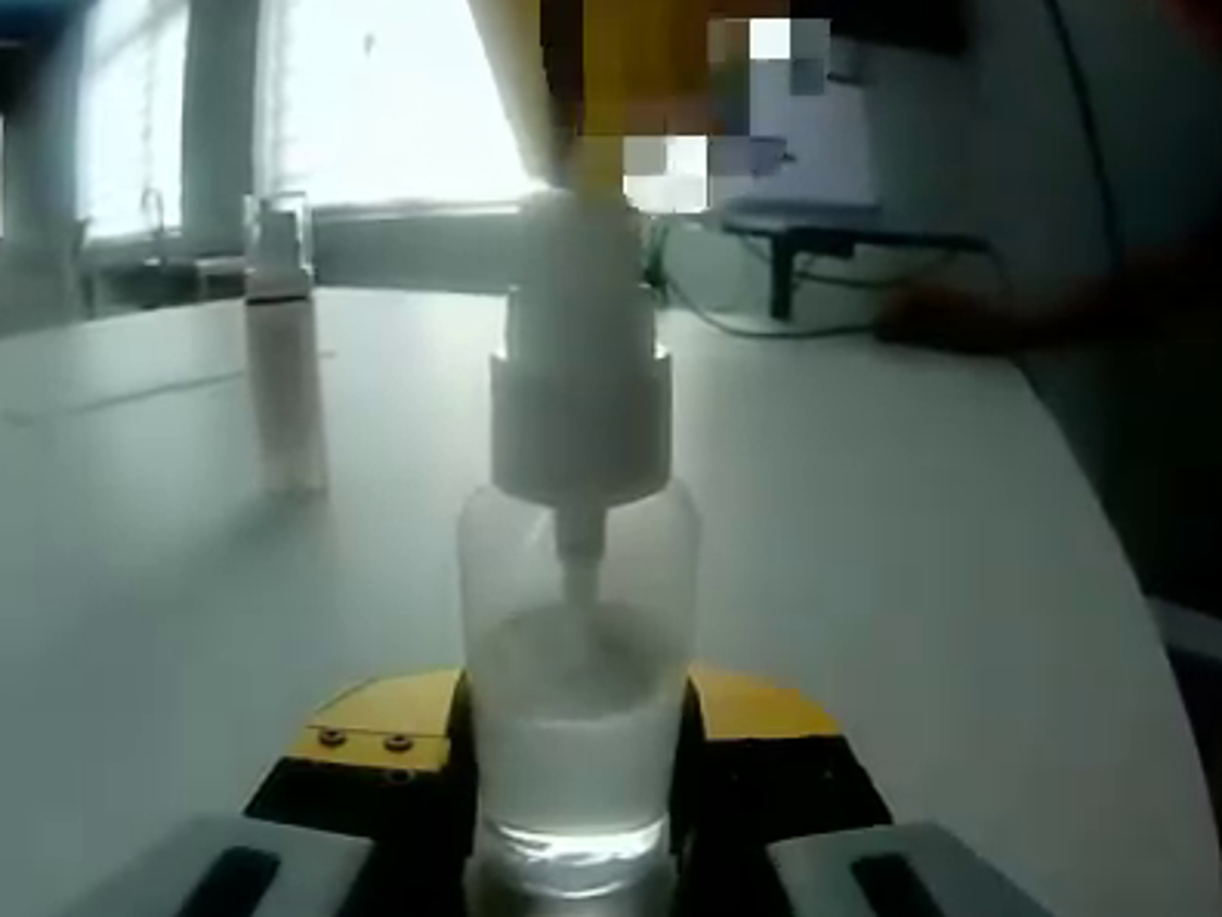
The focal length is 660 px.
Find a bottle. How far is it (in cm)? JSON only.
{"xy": [578, 548], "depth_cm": 7.7}
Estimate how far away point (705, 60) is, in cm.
6.1
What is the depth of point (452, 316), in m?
0.765
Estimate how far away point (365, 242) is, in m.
1.812
